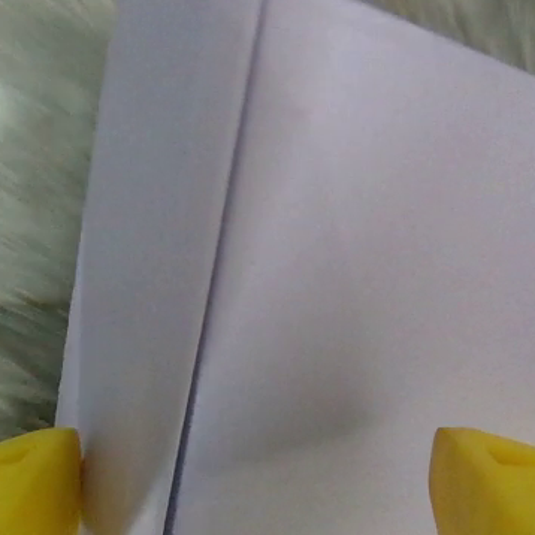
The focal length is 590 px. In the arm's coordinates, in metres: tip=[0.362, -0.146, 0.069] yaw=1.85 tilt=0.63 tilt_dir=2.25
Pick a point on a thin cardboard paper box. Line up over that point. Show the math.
Thin cardboard paper box: at (366, 238)
Where the gripper would land: (257, 463)
Offset right in the image ≈ 0.021 m
Offset up in the image ≈ 0.034 m
Image right, in the arm's axes = (cos(yaw), sin(yaw)) = (cos(1.85), sin(1.85)) = (-0.276, 0.961)
Image up, in the arm's axes = (-sin(yaw), cos(yaw)) = (-0.961, -0.276)
Move = offset right · image right + offset up · image up = 0.021 · (-0.276, 0.961) + 0.034 · (-0.961, -0.276) = (-0.038, 0.011) m
Target = tip + move = (0.362, -0.146) + (-0.038, 0.011) = (0.324, -0.135) m
Length of the move = √((-0.038)² + 0.011²) = 0.040 m
Lined up before moving (within 0.02 m)? 0.040 ≥ 0.02, so no
